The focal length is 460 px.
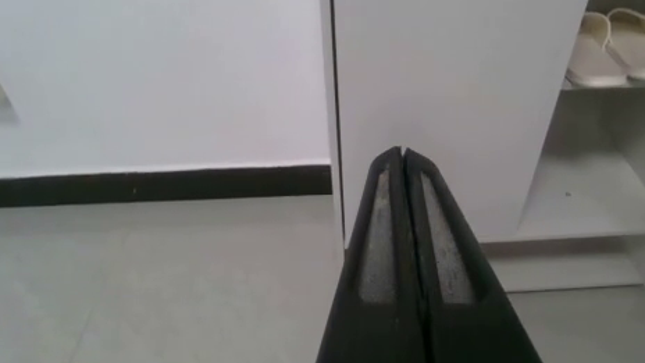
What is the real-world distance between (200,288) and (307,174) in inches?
11.54

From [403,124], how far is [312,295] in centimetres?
38.5

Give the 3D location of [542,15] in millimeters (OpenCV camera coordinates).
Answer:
(227, -171, 445)

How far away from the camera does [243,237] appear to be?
88.2 cm

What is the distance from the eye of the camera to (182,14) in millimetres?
739

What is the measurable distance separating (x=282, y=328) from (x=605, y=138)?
67.9 cm

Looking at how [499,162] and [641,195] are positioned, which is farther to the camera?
[641,195]

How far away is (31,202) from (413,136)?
814 mm

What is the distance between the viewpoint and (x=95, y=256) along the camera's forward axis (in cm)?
87.3

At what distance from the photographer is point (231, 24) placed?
0.746 m

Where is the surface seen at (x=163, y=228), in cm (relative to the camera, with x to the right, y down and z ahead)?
(-30.8, 9.2, 90.8)

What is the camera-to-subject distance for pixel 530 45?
465 mm

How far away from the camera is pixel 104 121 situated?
858 mm

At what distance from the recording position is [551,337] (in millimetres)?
706

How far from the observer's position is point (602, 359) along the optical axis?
0.675 m

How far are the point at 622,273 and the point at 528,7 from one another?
0.578 metres

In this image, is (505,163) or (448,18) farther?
(505,163)

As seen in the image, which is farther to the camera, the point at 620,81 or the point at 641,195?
the point at 641,195

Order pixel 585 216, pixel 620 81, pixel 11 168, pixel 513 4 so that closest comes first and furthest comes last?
pixel 513 4
pixel 620 81
pixel 585 216
pixel 11 168

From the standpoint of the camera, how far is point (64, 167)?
92.0cm

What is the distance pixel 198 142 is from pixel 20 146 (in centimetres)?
32.9

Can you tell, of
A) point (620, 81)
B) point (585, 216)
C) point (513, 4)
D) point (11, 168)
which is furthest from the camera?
point (11, 168)

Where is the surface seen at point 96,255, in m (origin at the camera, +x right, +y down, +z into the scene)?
(-0.418, 0.137, 0.876)
